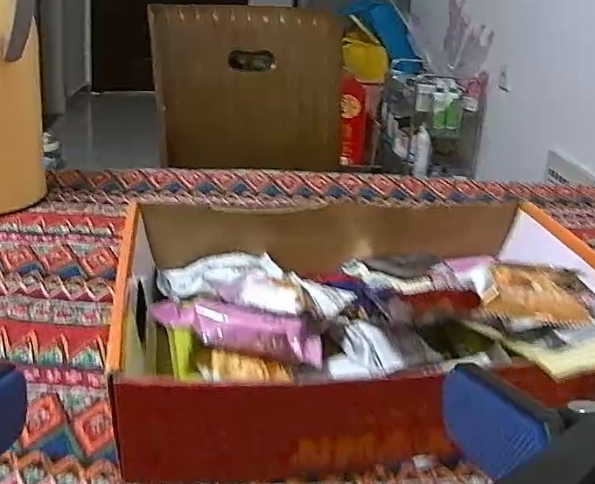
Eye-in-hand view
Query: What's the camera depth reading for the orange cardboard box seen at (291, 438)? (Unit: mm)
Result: 304
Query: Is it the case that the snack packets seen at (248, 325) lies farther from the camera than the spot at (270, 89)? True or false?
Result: False.
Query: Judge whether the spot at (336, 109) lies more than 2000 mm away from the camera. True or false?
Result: False.
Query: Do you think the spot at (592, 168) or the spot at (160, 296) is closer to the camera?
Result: spot at (160, 296)
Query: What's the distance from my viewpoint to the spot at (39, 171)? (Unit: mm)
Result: 645
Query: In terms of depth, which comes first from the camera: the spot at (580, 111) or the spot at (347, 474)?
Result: spot at (347, 474)
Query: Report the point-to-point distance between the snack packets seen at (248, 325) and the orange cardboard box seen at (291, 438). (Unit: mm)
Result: 69
